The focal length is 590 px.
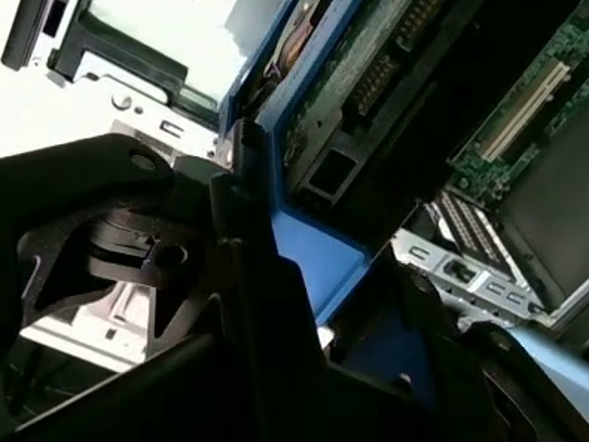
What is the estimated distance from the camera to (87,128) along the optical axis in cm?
46.0

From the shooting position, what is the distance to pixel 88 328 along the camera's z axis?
0.568 meters

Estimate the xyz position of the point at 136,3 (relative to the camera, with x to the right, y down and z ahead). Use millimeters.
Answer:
(-72, -99, 263)

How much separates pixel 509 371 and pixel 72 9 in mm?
231

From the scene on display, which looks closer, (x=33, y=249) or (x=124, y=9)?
(x=33, y=249)

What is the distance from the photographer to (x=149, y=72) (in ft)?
0.887

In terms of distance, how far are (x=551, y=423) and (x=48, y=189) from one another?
0.096 meters

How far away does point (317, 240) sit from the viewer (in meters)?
0.128

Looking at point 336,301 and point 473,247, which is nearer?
point 336,301

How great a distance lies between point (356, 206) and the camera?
13.1cm

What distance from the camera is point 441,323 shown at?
0.120 meters

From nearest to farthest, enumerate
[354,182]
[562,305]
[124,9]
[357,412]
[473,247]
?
[357,412] < [354,182] < [124,9] < [562,305] < [473,247]

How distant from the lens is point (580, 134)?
17.24 inches

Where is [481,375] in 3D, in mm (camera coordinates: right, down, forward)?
(31, 26, 100)

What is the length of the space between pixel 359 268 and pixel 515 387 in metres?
0.040

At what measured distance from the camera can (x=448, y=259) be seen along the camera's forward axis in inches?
12.95

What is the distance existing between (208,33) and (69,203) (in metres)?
0.202

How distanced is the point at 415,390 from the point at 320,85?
3.06 inches

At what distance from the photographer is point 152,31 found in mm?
270

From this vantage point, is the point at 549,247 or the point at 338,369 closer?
the point at 338,369

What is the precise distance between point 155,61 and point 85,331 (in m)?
0.375

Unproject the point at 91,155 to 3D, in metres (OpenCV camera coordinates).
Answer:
(-0.036, -0.011, 0.101)

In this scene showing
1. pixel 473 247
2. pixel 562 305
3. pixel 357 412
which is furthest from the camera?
pixel 473 247
